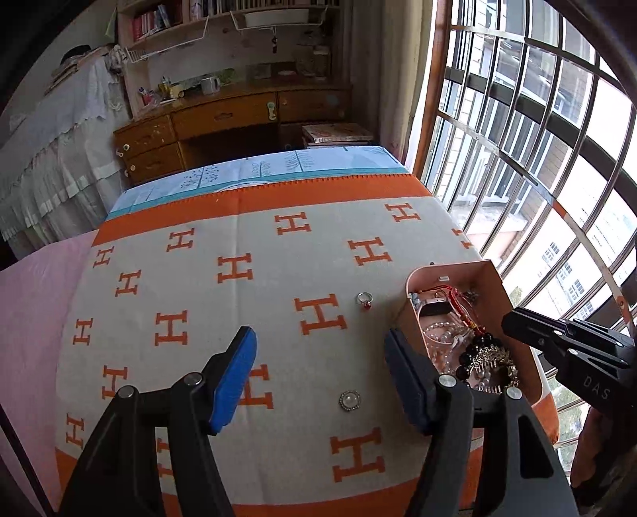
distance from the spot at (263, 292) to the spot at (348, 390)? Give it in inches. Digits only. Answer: 5.6
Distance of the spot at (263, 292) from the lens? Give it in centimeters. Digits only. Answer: 27.5
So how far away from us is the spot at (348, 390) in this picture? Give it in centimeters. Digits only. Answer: 20.7
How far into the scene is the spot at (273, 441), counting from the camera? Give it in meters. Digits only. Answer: 0.176
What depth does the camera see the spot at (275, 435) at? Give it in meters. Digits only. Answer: 0.179
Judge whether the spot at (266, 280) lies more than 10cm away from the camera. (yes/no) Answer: yes
